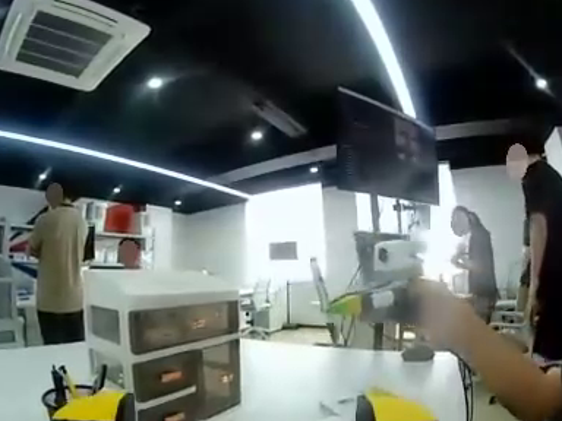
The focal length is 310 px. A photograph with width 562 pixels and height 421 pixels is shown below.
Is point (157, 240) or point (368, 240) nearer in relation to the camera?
point (368, 240)

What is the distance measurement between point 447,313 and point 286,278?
5.061m

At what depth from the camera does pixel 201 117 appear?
364.5 centimetres

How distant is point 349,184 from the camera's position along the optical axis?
95.9cm

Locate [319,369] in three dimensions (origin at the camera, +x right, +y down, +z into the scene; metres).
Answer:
(0.107, 0.397, 0.707)

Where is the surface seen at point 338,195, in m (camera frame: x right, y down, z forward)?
(1.022, -0.281, 5.408)

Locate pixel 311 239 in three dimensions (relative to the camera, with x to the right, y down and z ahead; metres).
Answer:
(0.528, 0.494, 5.399)

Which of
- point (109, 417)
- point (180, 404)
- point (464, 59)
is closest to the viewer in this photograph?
point (109, 417)

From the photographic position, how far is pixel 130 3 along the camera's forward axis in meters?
1.727

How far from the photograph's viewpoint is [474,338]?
0.370m

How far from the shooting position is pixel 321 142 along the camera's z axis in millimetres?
4520

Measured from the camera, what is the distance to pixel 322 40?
2450mm

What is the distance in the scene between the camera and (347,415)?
1.366ft

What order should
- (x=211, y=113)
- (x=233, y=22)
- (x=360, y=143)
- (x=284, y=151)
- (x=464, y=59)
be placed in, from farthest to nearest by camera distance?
(x=284, y=151)
(x=211, y=113)
(x=464, y=59)
(x=233, y=22)
(x=360, y=143)

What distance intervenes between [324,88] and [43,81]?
9.603ft

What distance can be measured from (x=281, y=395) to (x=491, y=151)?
490.8 centimetres

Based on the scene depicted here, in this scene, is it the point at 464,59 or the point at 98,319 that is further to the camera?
the point at 464,59

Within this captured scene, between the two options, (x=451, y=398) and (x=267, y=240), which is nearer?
(x=451, y=398)

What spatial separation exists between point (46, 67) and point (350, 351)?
2478mm

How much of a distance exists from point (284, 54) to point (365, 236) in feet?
7.391

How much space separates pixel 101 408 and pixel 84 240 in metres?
2.132

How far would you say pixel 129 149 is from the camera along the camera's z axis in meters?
4.116

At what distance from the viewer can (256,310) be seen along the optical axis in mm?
4585
